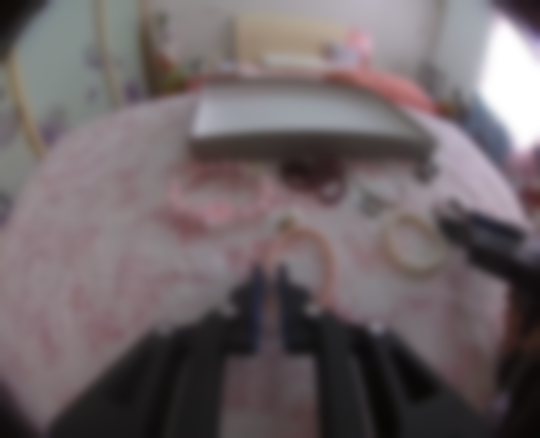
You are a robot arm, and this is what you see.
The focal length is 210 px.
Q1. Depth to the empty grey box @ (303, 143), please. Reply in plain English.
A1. The camera is 183 mm from the empty grey box @ (303, 143).

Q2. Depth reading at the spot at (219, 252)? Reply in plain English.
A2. 135 mm or so.

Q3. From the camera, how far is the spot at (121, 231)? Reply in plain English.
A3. Roughly 139 mm.

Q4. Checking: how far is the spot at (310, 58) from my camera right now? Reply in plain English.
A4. Somewhere near 1509 mm.

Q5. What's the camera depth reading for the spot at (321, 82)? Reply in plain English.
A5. Depth: 313 mm.

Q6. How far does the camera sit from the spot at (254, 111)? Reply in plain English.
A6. I'd estimate 263 mm.

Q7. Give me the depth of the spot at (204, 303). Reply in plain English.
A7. It's about 114 mm away.

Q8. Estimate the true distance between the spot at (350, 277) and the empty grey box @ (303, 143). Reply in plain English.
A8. Close to 125 mm.

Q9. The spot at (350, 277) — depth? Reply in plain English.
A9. The camera is 128 mm from the spot at (350, 277).

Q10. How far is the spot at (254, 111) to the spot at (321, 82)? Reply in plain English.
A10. The distance is about 161 mm.

